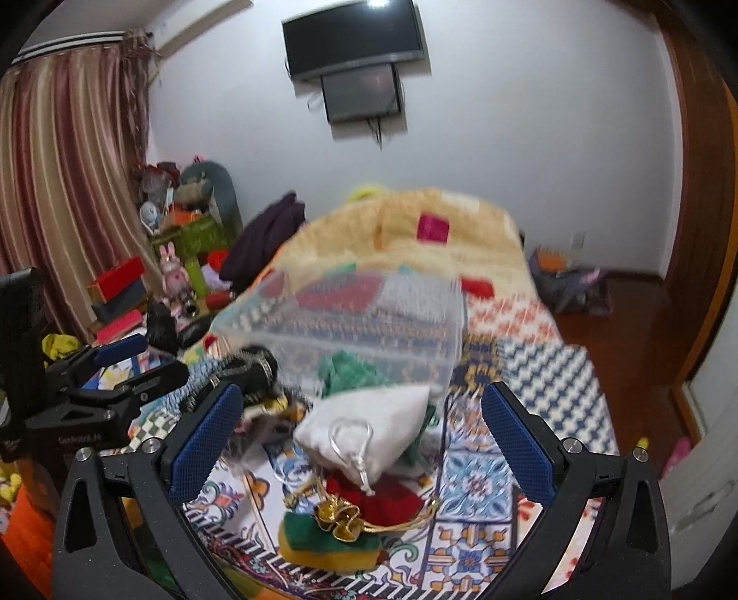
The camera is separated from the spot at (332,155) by 147.1cm.
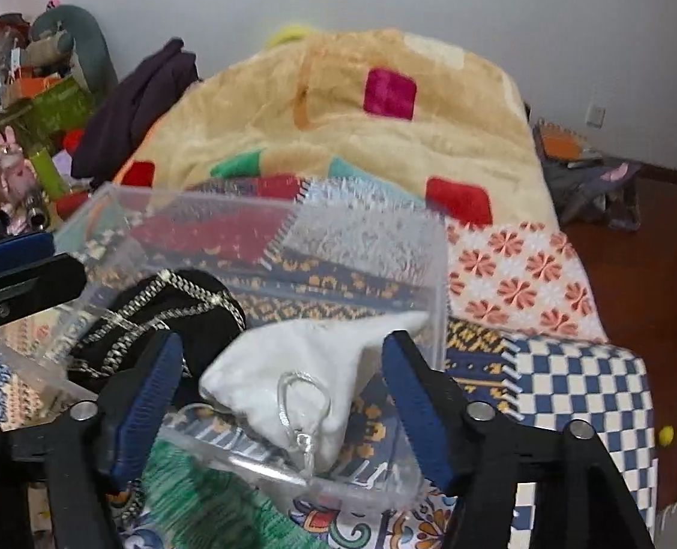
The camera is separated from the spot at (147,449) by 7.4cm.
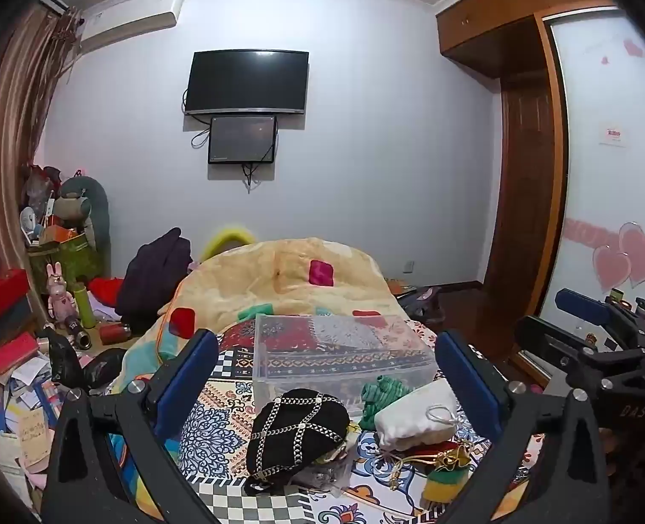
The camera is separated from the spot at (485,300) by 203.7cm.
